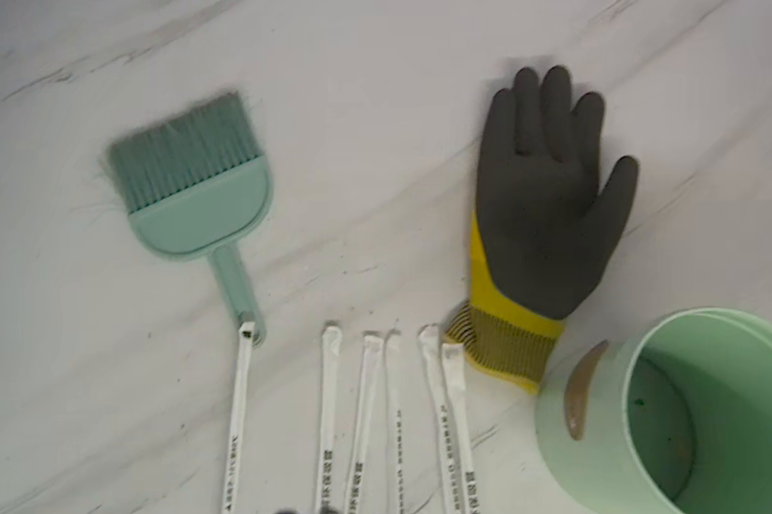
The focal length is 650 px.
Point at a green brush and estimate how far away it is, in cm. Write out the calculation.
Pixel: (190, 170)
Endpoints: (156, 253), (268, 208)
Apparent size = √((268 - 156)² + (253 - 208)²) = 121 px
True size ≈ 9.4 cm
Distance from the camera = focal length × true size / apparent size = 650 × 9.4 / 121 = 50.5 cm
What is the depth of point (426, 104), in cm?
54.4
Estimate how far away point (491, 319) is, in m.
0.472
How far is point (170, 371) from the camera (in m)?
0.483
